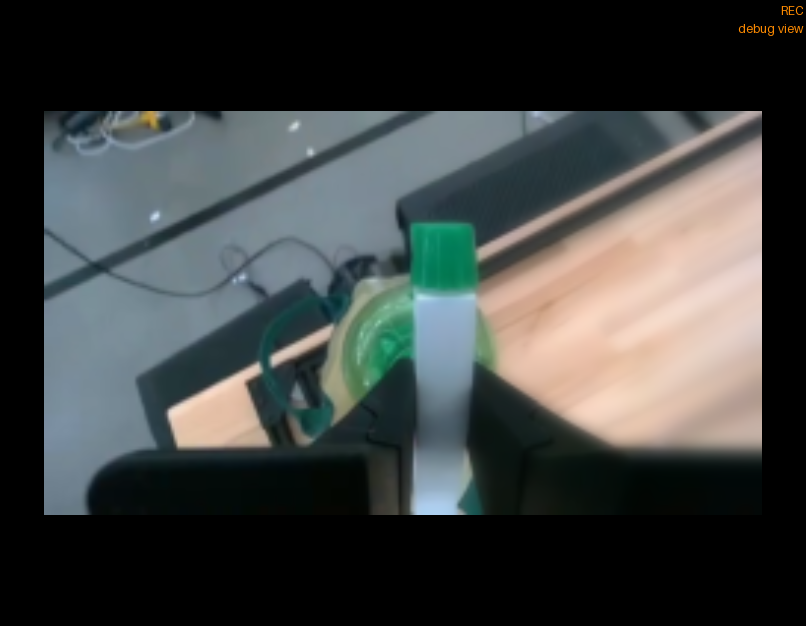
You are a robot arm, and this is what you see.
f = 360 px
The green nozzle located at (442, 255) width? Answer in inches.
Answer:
0.6
